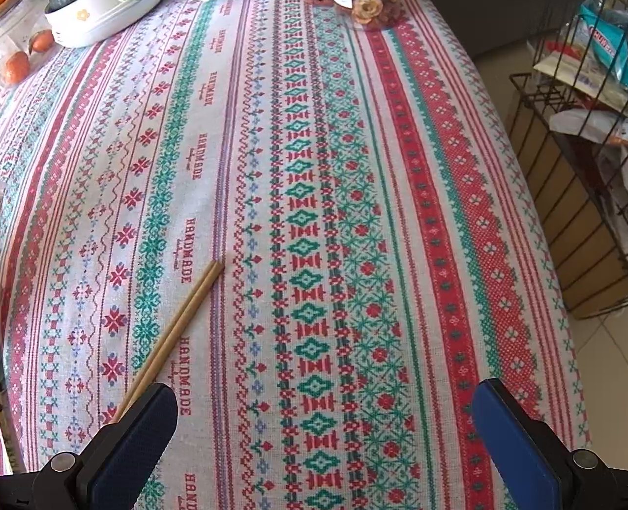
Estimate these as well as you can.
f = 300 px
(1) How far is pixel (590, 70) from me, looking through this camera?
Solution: 24.5 cm
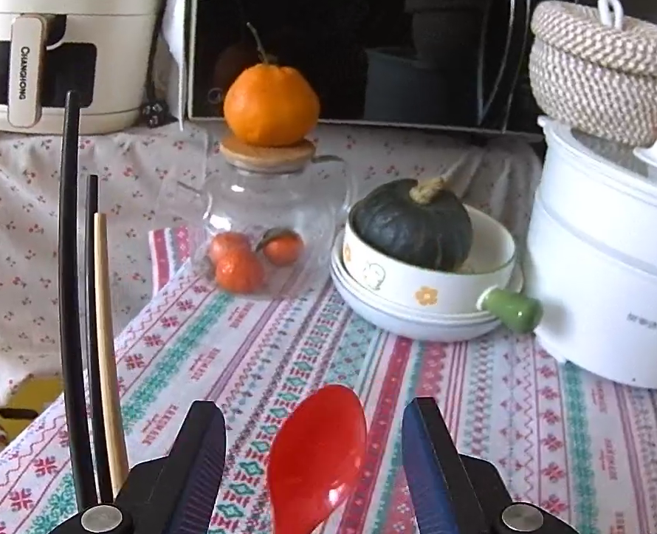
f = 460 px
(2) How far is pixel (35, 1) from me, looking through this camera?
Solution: 48.1 cm
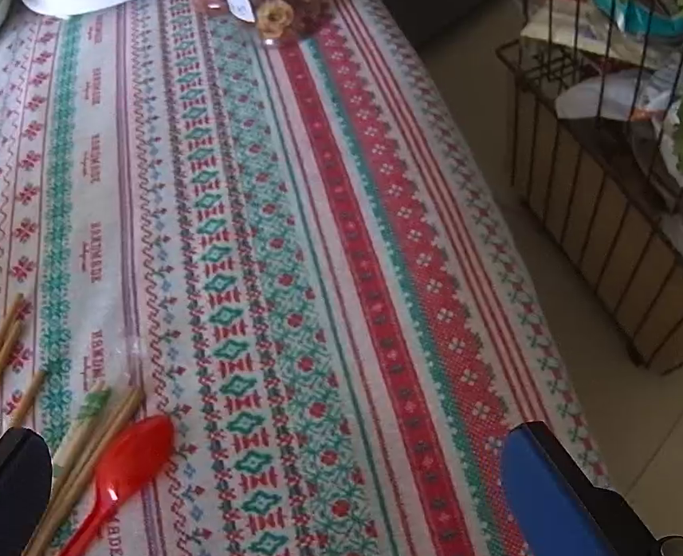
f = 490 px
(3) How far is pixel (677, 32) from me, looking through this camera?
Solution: 30.5 cm
